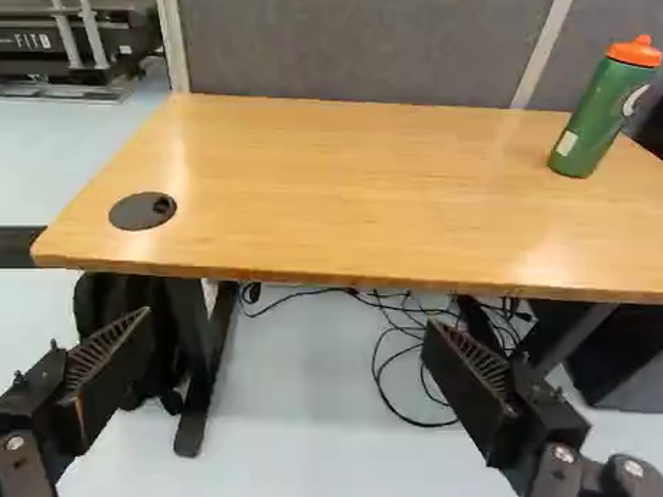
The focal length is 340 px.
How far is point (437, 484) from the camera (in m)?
0.833
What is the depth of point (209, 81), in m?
0.853
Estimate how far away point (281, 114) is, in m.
0.781
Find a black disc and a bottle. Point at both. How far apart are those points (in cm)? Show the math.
Black disc: at (144, 209), depth ≈ 49.3 cm
Bottle: at (624, 72), depth ≈ 48.3 cm
Difference in the image plane ≈ 72.3 cm
Depth difference = 49.3 − 48.3 = 1.0 cm
Total distance = √(difference in the image plane² + depth difference²) = √(72.3² + 1.0²) = 72.3 cm
